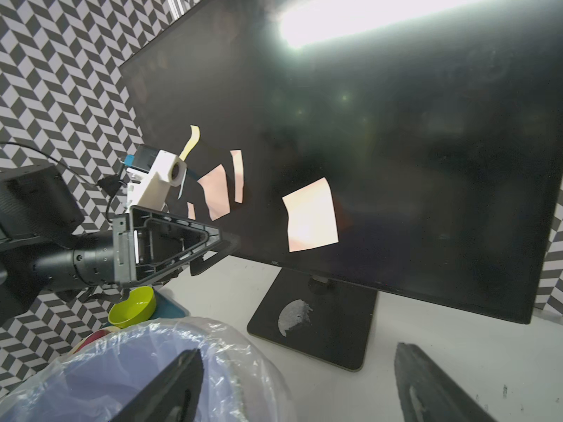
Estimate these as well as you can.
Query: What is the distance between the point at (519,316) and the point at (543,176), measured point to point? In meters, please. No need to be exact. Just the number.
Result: 0.12
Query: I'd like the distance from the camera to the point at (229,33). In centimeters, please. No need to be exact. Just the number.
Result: 29
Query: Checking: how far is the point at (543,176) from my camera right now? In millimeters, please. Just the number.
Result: 185
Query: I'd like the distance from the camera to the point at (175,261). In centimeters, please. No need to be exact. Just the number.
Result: 24
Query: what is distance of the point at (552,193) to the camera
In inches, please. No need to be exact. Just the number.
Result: 7
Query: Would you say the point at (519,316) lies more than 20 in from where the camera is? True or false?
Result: false
